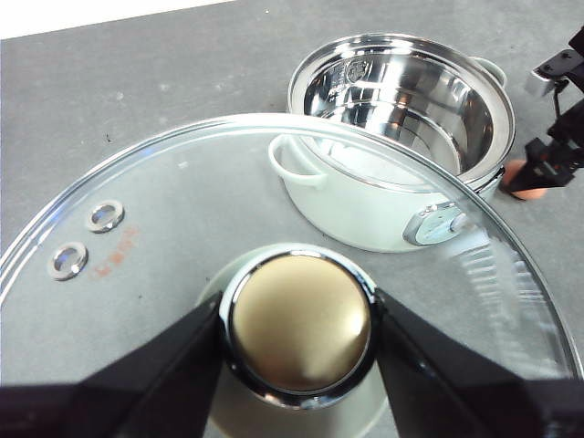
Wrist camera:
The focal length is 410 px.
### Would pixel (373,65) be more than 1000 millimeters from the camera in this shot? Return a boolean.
false

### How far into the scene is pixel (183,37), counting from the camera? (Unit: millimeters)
Pixel (183,37) lies at roughly 695 millimeters from the camera.

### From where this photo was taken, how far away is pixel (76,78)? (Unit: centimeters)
In this image, the depth of pixel (76,78) is roughly 62.8 centimeters.

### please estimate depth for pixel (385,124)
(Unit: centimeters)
From where the picture was taken, pixel (385,124) is about 55.4 centimeters away.

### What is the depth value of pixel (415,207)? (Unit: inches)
Pixel (415,207) sits 15.3 inches from the camera.

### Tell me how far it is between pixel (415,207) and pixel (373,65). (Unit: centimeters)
The vector from pixel (415,207) to pixel (373,65) has a length of 21.1 centimeters.

